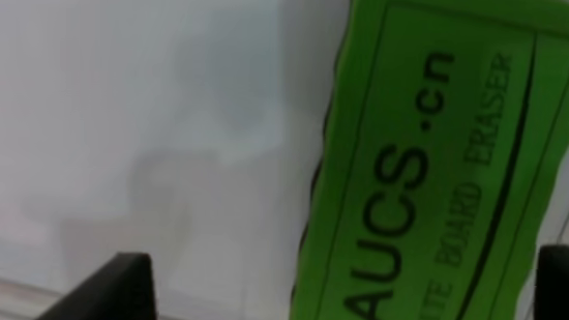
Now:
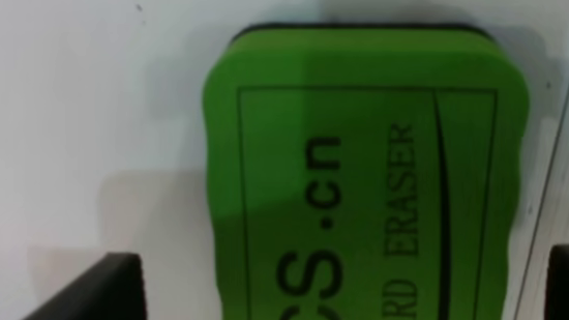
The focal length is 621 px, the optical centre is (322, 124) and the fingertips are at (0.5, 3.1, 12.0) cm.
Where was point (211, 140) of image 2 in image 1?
[353, 40]
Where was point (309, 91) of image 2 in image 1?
[441, 15]
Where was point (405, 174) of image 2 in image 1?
[496, 95]
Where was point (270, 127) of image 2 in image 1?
[402, 38]
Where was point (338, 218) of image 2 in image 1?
[436, 123]
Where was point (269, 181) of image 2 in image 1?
[389, 82]
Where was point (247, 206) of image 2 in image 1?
[367, 101]
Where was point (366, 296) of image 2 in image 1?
[440, 193]
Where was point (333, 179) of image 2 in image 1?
[441, 90]
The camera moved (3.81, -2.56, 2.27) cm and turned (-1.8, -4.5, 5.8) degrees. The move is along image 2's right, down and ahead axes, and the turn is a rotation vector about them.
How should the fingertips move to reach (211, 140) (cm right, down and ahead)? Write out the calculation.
Match in image 1: (353, 40)
Lens distortion: small
Corrected for the turn = (353, 40) rotated by (1.8, 4.5, -5.8) degrees = (393, 14)
Parallax in x = 393 − 211 = 182 px
Pixels from centre = 393 − 322 = 71 px
Depth = (focal length × move right − pixels from centre × move ahead) / parallax = (621 × 3.81 − 71 × 2.27) / 182 = (2366.01 − 161.17) / 182 = 2204.84 / 182 = 12.1 cm
Right of the camera = (x − centre x) × depth / focal length = (211 − 322) × 12.1 / 621 = -2.2 cm
Down from the camera = (y − centre y) × depth / focal length = (140 − 124) × 12.1 / 621 = 0.3 cm
Offset = (right, down, depth) − fingertips = (-2.2, 0.3, 12.1) − (0.5, 3.1, 12.0) = (-2.7, -2.8, 0.1) cm
Would closing now pinch that exact spot? no
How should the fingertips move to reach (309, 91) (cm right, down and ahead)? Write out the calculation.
Match in image 1: (441, 15)
Lens distortion: small
Corrected for the turn = (441, 15) rotated by (1.8, 4.5, -5.8) degrees = (480, -22)
Parallax in x = 480 − 309 = 171 px
Pixels from centre = 480 − 322 = 158 px
Depth = (focal length × move right − pixels from centre × move ahead) / parallax = (621 × 3.81 − 158 × 2.27) / 171 = (2366.01 − 358.66) / 171 = 2007.35 / 171 = 11.7 cm
Right of the camera = (x − centre x) × depth / focal length = (309 − 322) × 11.7 / 621 = -0.2 cm
Down from the camera = (y − centre y) × depth / focal length = (91 − 124) × 11.7 / 621 = -0.6 cm
Offset = (right, down, depth) − fingertips = (-0.2, -0.6, 11.7) − (0.5, 3.1, 12.0) = (-0.7, -3.7, -0.3) cm
Would closing now pinch that exact spot? no
